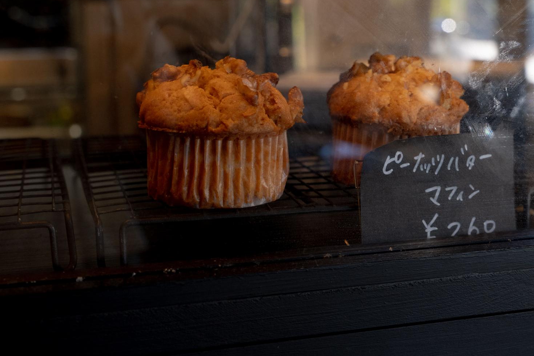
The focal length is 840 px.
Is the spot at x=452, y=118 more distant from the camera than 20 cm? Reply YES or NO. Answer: YES
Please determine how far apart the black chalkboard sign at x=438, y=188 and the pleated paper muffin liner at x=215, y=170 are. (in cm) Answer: 11.7 cm
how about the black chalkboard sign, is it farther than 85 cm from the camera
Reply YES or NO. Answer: NO
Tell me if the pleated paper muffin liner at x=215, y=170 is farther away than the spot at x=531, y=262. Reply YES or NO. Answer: YES
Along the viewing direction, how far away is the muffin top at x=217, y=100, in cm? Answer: 41.6 cm
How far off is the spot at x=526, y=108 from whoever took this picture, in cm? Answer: 38.1 cm
